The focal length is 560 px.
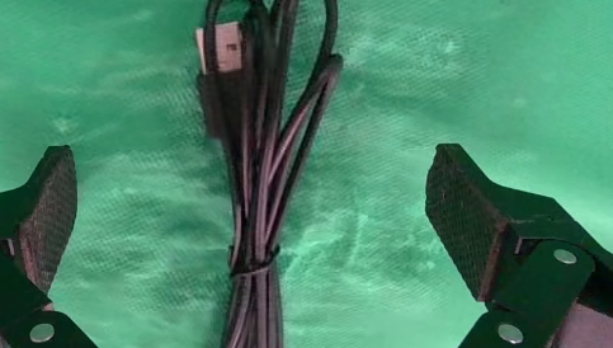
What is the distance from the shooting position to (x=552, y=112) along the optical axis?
17.7cm

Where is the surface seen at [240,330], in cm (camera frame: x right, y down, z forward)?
(-2.0, 4.7, 16.7)

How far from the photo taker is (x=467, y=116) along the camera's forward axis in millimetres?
170

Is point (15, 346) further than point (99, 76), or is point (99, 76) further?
point (99, 76)

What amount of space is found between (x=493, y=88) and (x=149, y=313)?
0.398ft

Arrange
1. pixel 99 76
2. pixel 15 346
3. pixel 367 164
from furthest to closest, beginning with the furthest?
pixel 367 164 > pixel 99 76 > pixel 15 346

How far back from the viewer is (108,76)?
13.7cm

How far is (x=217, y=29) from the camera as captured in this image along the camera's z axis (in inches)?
5.36

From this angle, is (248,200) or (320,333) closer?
(248,200)

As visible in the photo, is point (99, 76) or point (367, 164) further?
point (367, 164)

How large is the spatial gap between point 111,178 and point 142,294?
3.8cm

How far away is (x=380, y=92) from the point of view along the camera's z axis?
159mm

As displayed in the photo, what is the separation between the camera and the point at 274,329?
17.0 centimetres

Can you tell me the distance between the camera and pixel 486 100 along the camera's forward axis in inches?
6.68

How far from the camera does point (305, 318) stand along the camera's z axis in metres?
0.181

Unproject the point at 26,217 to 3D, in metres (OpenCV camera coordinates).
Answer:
(-0.056, 0.009, 0.104)

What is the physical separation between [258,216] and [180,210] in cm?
2.3

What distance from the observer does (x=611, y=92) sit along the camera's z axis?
180 millimetres

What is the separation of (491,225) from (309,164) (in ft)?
0.183

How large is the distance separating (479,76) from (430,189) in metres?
0.038

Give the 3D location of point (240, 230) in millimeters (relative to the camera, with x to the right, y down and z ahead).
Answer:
(-19, 16, 154)

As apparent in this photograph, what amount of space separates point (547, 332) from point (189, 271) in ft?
0.335

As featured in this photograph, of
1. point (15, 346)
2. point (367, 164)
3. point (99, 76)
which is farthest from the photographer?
point (367, 164)
